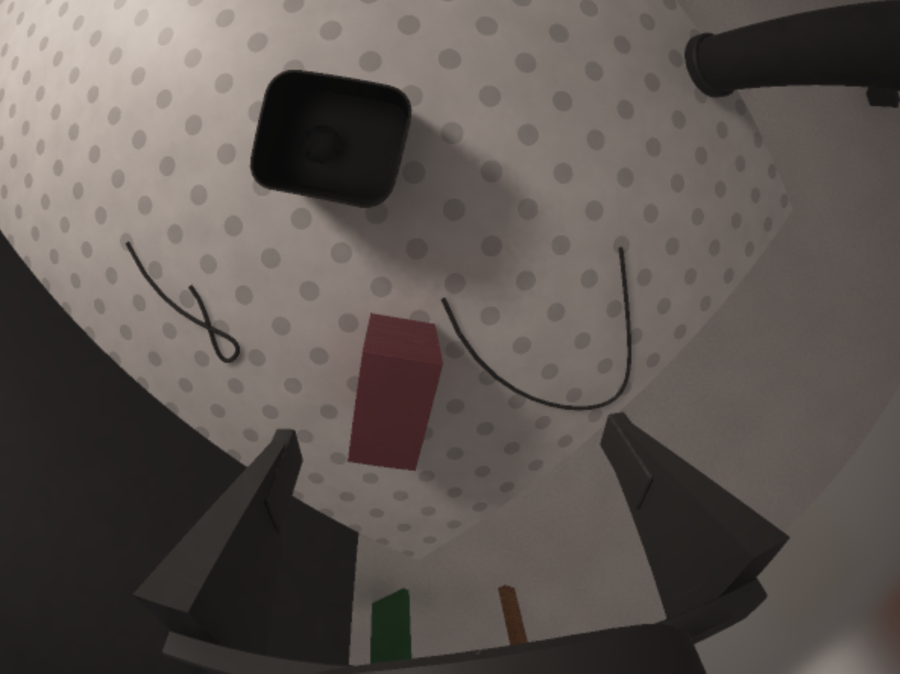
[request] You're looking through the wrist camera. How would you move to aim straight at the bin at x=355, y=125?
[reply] Left by 0.071m / up by 0.118m.
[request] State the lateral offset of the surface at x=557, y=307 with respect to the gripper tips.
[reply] Right by 0.162m.
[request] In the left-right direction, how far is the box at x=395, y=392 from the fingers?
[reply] Left by 0.032m.
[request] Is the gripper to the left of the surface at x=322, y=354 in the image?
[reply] No.
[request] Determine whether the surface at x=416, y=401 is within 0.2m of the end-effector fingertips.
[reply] No.
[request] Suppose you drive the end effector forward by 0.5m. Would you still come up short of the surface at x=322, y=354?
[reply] No.
